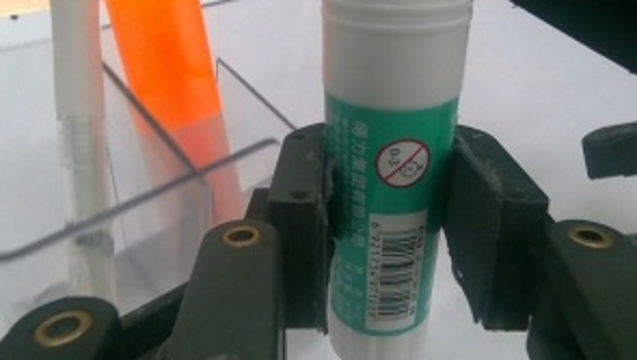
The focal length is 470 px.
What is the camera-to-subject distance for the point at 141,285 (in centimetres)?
11.4

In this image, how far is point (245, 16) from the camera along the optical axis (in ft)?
0.522

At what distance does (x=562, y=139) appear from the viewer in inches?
12.17

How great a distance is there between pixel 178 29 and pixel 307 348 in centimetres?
12.5

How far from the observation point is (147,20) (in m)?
0.123

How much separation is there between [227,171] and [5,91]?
66 mm

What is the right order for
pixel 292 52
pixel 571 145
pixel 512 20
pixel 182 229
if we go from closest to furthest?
pixel 182 229, pixel 292 52, pixel 571 145, pixel 512 20

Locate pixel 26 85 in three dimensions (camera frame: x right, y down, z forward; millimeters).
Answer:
(-77, -25, 125)

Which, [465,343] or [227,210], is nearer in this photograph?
[227,210]

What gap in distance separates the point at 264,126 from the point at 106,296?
0.233 ft

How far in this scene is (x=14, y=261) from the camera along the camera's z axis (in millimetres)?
82

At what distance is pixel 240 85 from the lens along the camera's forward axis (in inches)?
6.24

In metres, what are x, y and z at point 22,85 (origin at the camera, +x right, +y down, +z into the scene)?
(-0.078, -0.025, 0.125)

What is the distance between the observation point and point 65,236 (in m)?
0.086

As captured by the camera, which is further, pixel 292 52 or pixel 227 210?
pixel 292 52

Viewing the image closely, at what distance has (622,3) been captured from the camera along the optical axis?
0.705m

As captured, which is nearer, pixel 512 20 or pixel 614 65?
pixel 614 65

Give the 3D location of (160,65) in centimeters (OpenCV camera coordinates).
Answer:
(-4.3, -3.2, 13.0)

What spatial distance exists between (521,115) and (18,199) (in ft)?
0.972

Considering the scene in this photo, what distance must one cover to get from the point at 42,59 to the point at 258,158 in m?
0.065

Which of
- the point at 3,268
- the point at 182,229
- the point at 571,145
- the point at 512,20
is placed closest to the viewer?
the point at 3,268

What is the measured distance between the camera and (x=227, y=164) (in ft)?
0.343

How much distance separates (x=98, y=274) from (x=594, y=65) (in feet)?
1.407
